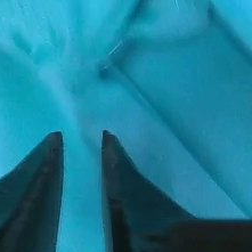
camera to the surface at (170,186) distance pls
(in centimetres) 17.6
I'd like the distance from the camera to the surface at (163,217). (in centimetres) 8.2
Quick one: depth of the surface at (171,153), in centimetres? 17.2
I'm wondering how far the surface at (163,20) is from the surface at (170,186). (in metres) 0.065
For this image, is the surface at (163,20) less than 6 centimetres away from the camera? no
